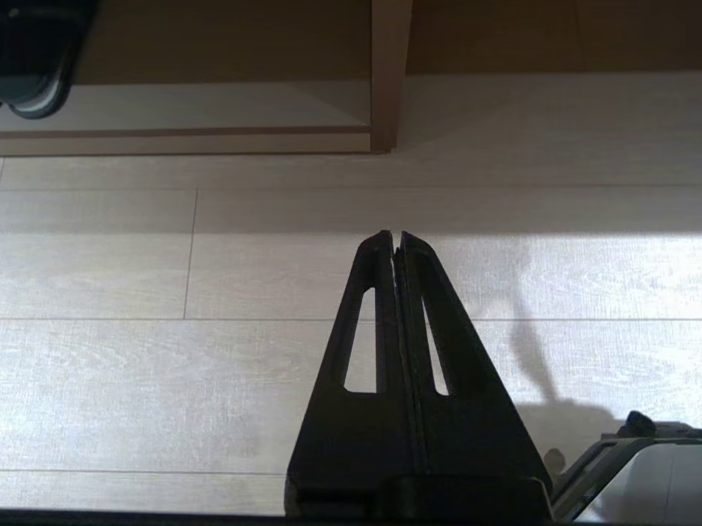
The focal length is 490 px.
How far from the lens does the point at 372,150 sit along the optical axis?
720mm

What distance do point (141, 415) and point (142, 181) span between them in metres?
0.339

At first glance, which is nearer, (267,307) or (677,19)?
(267,307)

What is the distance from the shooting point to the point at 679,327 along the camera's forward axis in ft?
2.118

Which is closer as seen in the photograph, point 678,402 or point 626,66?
point 678,402

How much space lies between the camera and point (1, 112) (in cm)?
67.8

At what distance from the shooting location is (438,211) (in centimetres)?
70.2

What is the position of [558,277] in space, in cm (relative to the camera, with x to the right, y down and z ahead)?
(28.7, 1.9, 67.1)

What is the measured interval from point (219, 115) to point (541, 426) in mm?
595

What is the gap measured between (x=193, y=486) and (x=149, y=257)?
1.044 ft

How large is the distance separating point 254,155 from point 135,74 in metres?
0.198

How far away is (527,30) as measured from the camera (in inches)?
30.51

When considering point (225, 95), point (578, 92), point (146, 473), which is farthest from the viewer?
point (578, 92)

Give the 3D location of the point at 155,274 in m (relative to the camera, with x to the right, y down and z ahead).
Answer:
(-0.277, 0.015, 0.690)

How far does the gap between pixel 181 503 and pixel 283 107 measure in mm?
532

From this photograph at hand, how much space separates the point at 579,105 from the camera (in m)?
0.737

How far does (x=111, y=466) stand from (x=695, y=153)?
3.026 ft

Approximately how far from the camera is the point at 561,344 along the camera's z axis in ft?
2.113

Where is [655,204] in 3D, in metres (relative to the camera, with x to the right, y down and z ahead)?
(0.436, -0.085, 0.692)

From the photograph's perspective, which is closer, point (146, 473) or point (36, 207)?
point (146, 473)

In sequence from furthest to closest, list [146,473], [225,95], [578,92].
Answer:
[578,92] → [225,95] → [146,473]

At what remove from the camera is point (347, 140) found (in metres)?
0.698

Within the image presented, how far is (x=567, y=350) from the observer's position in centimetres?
64.1
